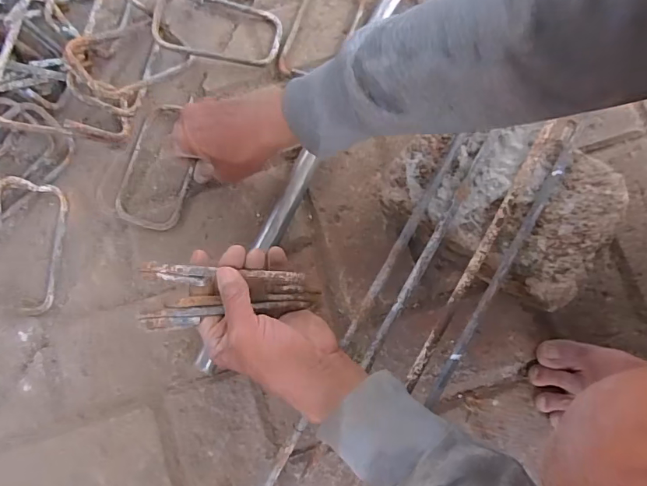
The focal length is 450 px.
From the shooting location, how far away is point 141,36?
557mm

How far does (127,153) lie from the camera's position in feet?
1.752

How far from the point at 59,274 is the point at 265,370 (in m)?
0.299

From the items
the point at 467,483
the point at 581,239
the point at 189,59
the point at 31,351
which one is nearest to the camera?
the point at 467,483

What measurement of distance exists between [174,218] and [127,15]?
0.257 meters

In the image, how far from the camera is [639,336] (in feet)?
1.571

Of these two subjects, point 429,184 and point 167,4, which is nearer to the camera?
point 429,184

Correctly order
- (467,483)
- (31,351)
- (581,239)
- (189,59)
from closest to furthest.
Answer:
(467,483) < (581,239) < (31,351) < (189,59)

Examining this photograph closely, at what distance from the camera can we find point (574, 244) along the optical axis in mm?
426

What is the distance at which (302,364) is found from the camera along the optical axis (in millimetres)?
350

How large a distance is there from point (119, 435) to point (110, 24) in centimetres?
49.1

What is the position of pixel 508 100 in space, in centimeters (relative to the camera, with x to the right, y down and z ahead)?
(12.8, -9.8, 32.0)

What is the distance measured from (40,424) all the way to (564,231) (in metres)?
0.561

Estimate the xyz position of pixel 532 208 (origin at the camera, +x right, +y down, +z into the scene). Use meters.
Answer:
(0.198, -0.032, 0.430)

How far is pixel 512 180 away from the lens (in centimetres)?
43.5

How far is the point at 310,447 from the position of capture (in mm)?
468

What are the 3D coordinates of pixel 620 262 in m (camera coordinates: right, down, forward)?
(0.332, 0.022, 0.505)

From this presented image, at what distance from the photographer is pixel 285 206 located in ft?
1.627

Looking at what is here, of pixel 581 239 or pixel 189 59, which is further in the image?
pixel 189 59

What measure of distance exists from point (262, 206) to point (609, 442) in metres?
0.425

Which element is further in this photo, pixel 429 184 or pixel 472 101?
pixel 429 184

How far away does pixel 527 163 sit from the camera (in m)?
0.432

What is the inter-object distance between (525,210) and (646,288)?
19.3 centimetres
